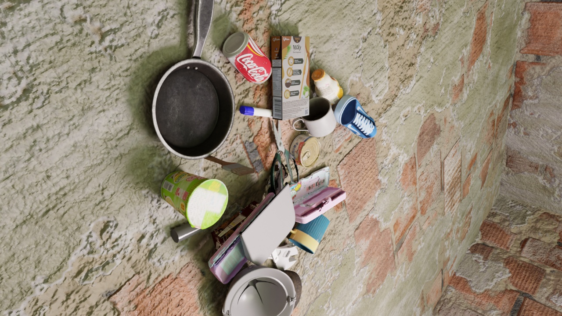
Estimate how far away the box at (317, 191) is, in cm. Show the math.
Edges: (295, 221), (345, 192)
Physical span ~ 16.5 cm
Span in the image = sqrt((345 - 295)**2 + (221 - 192)**2) = 58 px
Focal length ~ 400 px
Distance from the camera = focal length * physical span / span in the image = 400 * 16.5 / 58 = 113.8 cm
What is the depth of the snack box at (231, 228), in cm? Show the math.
Edges: (257, 202), (215, 248)
Physical span ~ 15.2 cm
Span in the image = sqrt((257 - 215)**2 + (248 - 202)**2) = 62 px
Distance from the camera = focal length * physical span / span in the image = 400 * 15.2 / 62 = 98.1 cm
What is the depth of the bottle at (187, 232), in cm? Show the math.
Edges: (174, 242), (200, 228)
Physical span ~ 6.3 cm
Span in the image = sqrt((200 - 174)**2 + (242 - 228)**2) = 30 px
Distance from the camera = focal length * physical span / span in the image = 400 * 6.3 / 30 = 84.0 cm
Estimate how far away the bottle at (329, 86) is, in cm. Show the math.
Edges: (311, 74), (341, 97)
Physical span ~ 9.9 cm
Span in the image = sqrt((341 - 311)**2 + (97 - 74)**2) = 38 px
Distance from the camera = focal length * physical span / span in the image = 400 * 9.9 / 38 = 104.2 cm
